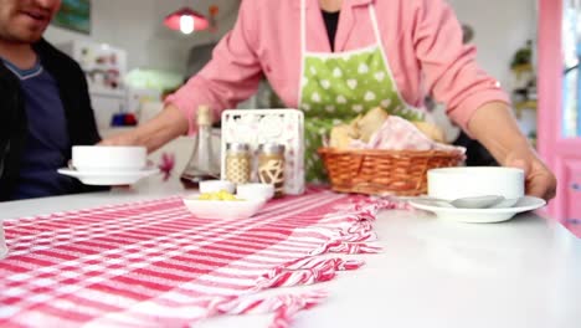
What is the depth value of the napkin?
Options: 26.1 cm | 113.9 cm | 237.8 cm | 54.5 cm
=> 113.9 cm
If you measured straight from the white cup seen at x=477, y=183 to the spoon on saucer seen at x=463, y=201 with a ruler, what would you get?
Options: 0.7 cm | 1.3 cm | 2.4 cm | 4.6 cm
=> 4.6 cm
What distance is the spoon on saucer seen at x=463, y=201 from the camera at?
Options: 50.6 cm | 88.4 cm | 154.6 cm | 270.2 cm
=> 88.4 cm
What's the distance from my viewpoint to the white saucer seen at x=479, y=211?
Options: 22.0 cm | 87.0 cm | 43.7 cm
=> 87.0 cm
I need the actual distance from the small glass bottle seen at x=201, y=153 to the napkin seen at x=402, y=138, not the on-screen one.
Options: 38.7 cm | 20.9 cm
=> 38.7 cm
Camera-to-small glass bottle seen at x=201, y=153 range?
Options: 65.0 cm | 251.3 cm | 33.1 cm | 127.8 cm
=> 127.8 cm
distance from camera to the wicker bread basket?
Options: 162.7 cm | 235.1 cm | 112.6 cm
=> 112.6 cm
